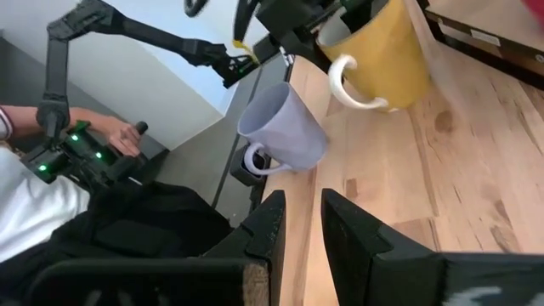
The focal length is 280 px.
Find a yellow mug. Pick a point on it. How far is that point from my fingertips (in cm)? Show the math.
Where the fingertips would meet: pixel (302, 200), depth ≈ 10.9 cm
Yellow mug: pixel (378, 52), depth ≈ 26.5 cm
Ahead = object depth − fingertip depth = 26.5 − 10.9 = 15.6 cm
Right of the fingertips ≈ 8.9 cm
Down from the fingertips ≈ -11.7 cm
Total distance = √(ahead² + right² + down²) = √(15.6² + 8.9² + (-11.7)²) = 21.4 cm
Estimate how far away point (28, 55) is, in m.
2.909
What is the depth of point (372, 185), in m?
0.292
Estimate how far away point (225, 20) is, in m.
3.003
